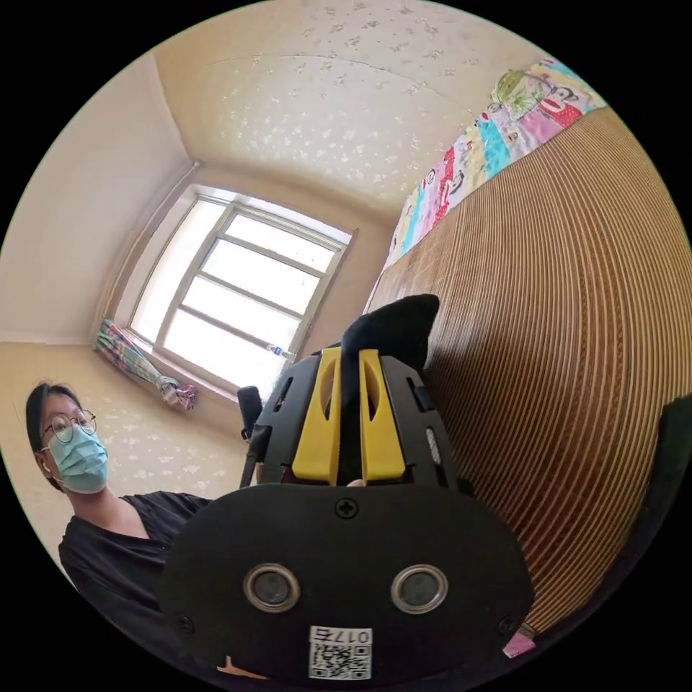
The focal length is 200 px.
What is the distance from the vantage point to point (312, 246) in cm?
210.5

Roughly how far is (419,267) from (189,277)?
7.934 feet

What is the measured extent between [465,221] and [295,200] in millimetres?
2028

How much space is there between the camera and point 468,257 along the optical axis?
1.484ft

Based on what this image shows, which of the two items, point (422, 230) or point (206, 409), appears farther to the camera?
point (206, 409)

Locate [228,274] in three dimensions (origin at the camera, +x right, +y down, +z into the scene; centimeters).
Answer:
(-130.6, -87.7, 191.2)

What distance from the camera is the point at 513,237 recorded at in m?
0.31

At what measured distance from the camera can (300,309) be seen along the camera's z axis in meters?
2.03

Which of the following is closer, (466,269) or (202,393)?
(466,269)

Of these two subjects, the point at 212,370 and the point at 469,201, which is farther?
the point at 212,370

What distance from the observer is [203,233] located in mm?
1844

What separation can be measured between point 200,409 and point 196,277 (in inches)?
57.50

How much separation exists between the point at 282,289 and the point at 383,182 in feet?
4.69

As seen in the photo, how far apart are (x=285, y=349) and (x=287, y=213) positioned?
151.4cm

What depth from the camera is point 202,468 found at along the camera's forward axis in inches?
42.78

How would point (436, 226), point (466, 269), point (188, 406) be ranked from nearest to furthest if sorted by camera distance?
point (466, 269) → point (436, 226) → point (188, 406)

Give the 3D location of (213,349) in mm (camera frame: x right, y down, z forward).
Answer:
(-1419, -50, 1867)

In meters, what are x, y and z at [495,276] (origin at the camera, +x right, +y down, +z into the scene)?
(0.315, -0.164, 0.343)

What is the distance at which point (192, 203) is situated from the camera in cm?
175.6

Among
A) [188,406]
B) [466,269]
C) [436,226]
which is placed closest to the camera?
[466,269]

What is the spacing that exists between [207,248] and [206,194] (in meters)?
0.86

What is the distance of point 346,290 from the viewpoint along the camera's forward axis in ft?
6.11

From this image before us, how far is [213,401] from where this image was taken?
165.6 cm
